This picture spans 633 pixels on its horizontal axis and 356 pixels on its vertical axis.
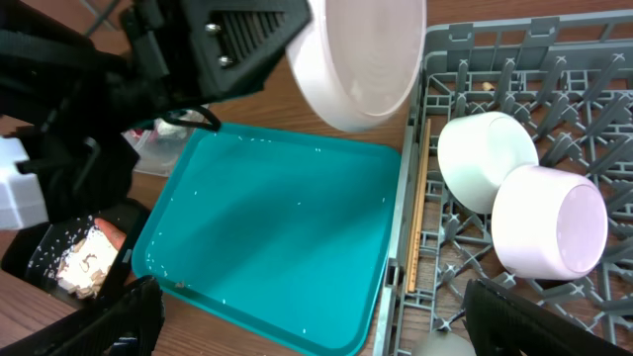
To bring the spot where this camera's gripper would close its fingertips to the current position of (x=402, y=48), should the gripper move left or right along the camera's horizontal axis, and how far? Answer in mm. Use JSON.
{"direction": "right", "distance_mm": 78}

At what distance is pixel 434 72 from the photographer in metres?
0.496

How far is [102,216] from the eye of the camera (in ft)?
2.020

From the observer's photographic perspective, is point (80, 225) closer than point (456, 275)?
No

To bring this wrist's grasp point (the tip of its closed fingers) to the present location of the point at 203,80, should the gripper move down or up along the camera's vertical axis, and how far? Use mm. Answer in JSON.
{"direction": "up", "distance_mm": 97}

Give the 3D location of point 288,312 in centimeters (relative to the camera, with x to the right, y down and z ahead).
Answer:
(-3.4, 18.5, 43.4)

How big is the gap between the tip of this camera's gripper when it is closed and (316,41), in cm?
15.7

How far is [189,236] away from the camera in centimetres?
53.6

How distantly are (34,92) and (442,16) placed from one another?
0.599m

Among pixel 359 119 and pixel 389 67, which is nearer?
pixel 359 119

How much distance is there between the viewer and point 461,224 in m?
0.405

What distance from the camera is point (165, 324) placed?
482 millimetres

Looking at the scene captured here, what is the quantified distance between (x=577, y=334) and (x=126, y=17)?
0.239m

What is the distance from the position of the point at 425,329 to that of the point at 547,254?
165 mm

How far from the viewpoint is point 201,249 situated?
1.698 ft

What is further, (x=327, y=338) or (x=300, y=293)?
(x=300, y=293)

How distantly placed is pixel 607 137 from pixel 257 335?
517mm

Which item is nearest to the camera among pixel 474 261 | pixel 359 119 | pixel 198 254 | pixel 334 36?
pixel 334 36

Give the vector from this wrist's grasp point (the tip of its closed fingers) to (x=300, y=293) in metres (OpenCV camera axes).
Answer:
(-0.018, 0.126, 0.346)

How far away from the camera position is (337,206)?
1.567 feet

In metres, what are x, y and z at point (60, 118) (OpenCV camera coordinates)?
(-0.188, -0.043, 0.236)

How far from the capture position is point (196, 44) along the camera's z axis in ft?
0.664

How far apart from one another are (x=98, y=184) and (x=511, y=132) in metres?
0.405

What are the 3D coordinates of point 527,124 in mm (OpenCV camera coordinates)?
(294, -72, 437)

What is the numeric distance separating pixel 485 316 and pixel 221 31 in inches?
7.98

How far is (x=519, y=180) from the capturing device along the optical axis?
0.309 metres

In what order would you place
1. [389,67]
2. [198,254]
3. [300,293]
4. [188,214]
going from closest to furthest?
[389,67]
[300,293]
[198,254]
[188,214]
